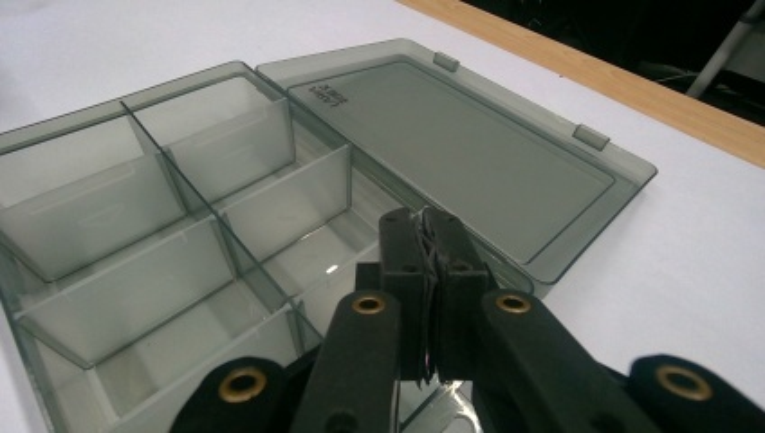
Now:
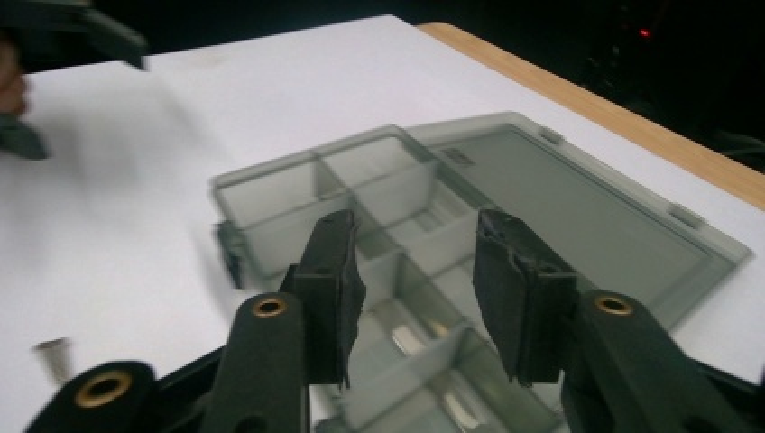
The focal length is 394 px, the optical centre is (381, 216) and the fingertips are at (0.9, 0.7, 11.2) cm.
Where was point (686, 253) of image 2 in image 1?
[590, 179]
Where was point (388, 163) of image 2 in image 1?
[231, 110]
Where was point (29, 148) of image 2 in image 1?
out of view
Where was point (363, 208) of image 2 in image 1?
[178, 169]
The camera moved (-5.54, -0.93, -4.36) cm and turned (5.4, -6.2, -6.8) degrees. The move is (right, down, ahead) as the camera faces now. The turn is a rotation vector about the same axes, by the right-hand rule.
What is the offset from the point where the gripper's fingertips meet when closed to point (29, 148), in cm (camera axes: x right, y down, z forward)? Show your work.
Match in image 1: out of view, so can't triangulate
Depth by eye ≈ 20.6 cm
Right of the camera ≈ -18.6 cm
Down from the camera ≈ -3.6 cm
Offset = (right, down, depth) − fingertips = (-18.6, -3.6, 20.6) − (0.9, 0.7, 11.2) = (-19.5, -4.3, 9.4) cm
Is that point where the fingertips would close? no
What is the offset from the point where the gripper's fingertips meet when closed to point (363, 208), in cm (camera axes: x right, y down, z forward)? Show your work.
Match in image 1: (178, 169)
Lens distortion: small
Without the rotation = (178, 169) rotated by (-5.4, 6.2, 6.8) degrees = (235, 188)
Disparity in x = 235 − 363 = -128 px
Pixels from centre = 235 − 381 = -146 px
Depth = (focal length × move right − pixels from centre × move ahead) ÷ disparity = (394 × (-5.54) − (-146) × (-4.36)) ÷ (-128) = (-2182.76 − 636.56) ÷ (-128) = -2819.32 ÷ (-128) = 22.0 cm
Right of the camera = (x − centre x) × depth ÷ focal length = (363 − 381) × 22.0 ÷ 394 = -1.0 cm
Down from the camera = (y − centre y) × depth ÷ focal length = (208 − 216) × 22.0 ÷ 394 = -0.4 cm
Offset = (right, down, depth) − fingertips = (-1.0, -0.4, 22.0) − (0.9, 0.7, 11.2) = (-1.9, -1.1, 10.8) cm
Is that point where the fingertips would close? no
